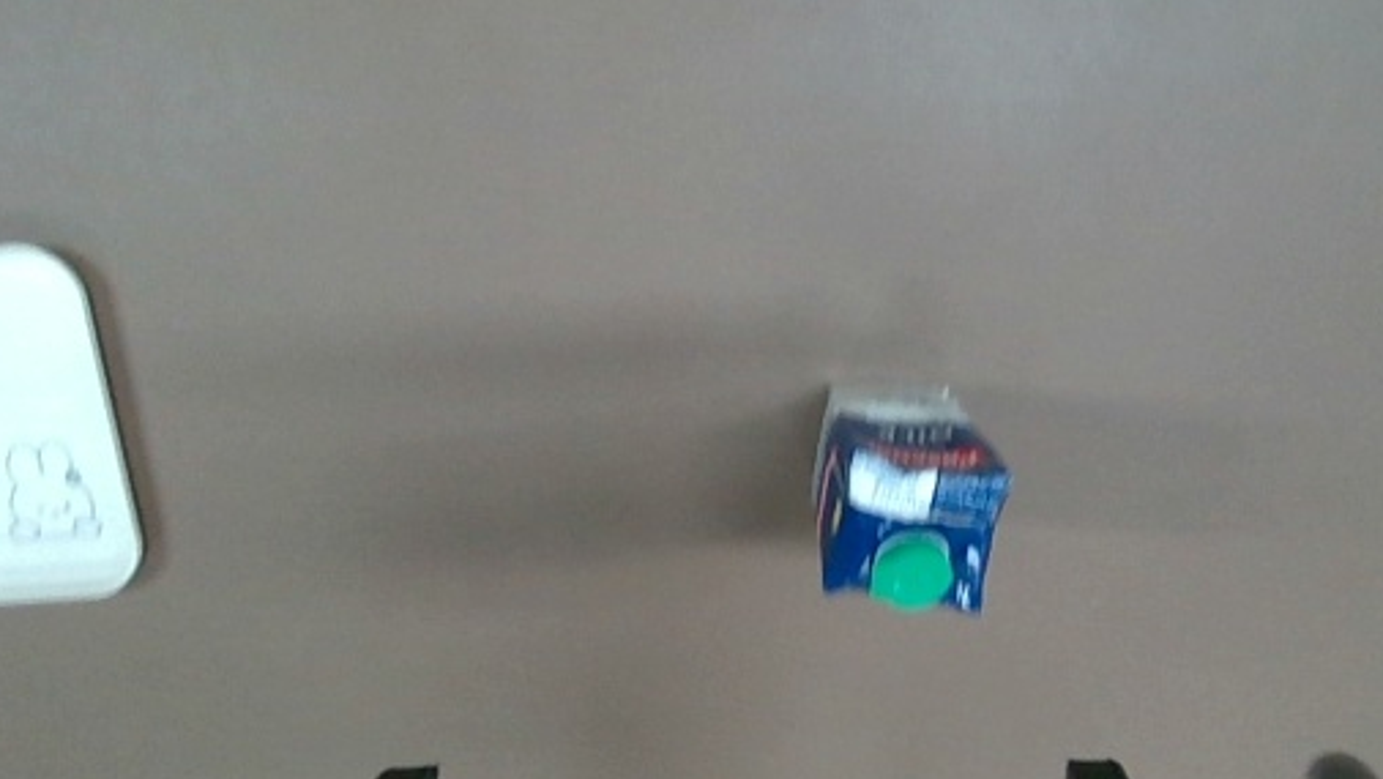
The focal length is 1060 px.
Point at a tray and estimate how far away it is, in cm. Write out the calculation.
Location: (25, 422)
Endpoints: (43, 250), (43, 602)
Span in the image = 602 - 250 = 352 px
Physical span ≈ 22.8 cm
Depth = focal length * physical span / span in the image = 1060 * 22.8 / 352 = 68.7 cm
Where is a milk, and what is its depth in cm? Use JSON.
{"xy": [908, 496], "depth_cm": 43.8}
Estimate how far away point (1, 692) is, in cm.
69.6
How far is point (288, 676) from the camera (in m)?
0.69
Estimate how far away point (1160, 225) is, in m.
0.61
